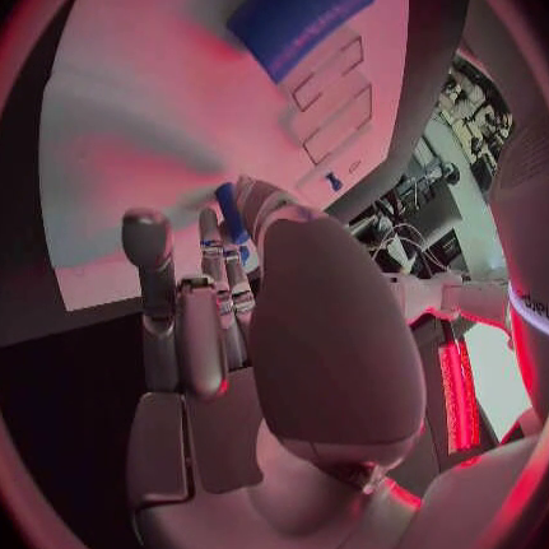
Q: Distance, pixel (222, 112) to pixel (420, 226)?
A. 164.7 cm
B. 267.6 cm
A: A
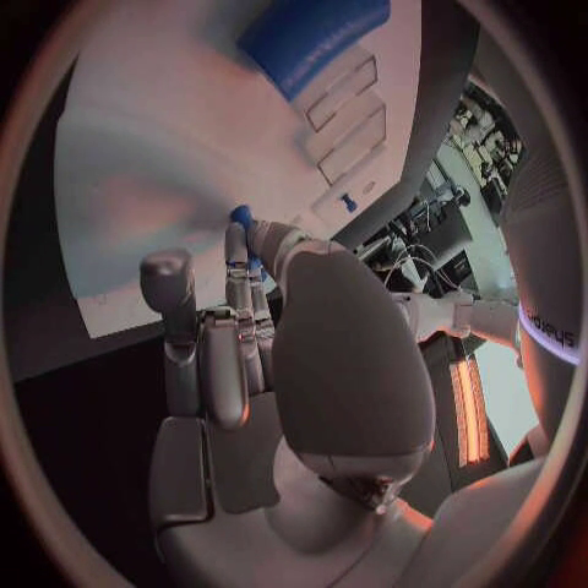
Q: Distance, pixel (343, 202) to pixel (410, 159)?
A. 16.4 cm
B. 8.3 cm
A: A
